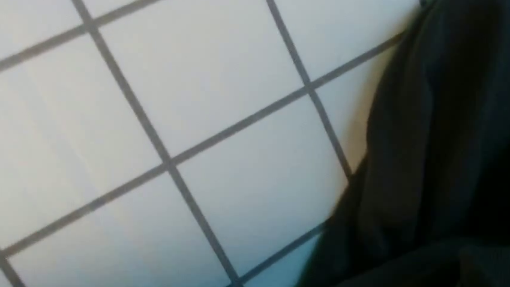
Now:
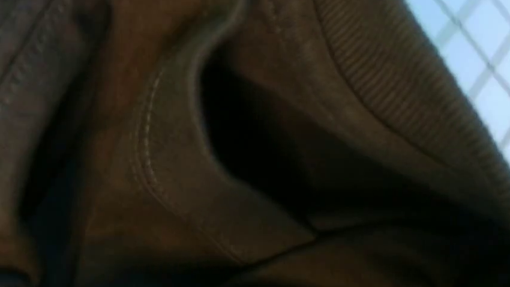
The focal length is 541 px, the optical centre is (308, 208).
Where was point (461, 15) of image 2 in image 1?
out of view
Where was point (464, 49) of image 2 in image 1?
out of view
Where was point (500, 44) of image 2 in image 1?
out of view
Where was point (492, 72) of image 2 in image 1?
out of view
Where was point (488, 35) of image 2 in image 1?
out of view
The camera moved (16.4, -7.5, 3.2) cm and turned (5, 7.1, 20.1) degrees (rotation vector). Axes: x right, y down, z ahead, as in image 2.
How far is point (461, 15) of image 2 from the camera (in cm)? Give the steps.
Same point in image 1: out of view, so can't triangulate
Depth ≈ 33.3 cm
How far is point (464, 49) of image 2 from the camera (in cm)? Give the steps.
Same point in image 1: out of view, so can't triangulate
Depth ≈ 32.9 cm
